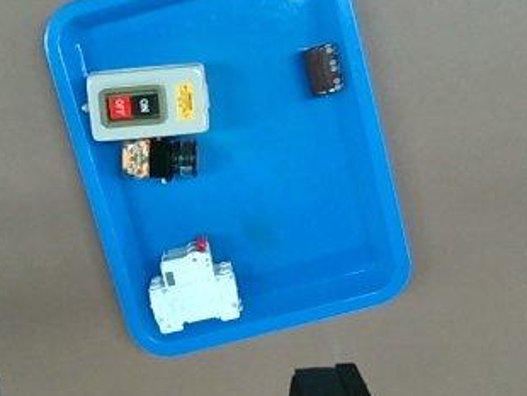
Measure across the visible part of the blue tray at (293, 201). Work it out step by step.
Physical size ≈ 26.3 cm
Edges: (85, 186), (376, 111)
Size in the image = √((376 - 85)² + (186 - 111)²) = 301 px
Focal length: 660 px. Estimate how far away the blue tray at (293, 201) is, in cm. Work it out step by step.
Depth = focal length · physical size / size in the image = 660 · 26.3 / 301 = 57.7 cm
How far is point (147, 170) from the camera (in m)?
0.579
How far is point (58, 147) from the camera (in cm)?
60.9
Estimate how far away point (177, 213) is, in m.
0.616
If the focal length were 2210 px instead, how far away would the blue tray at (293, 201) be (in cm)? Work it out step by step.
Depth = focal length · physical size / size in the image = 2210 · 26.3 / 301 = 193.1 cm
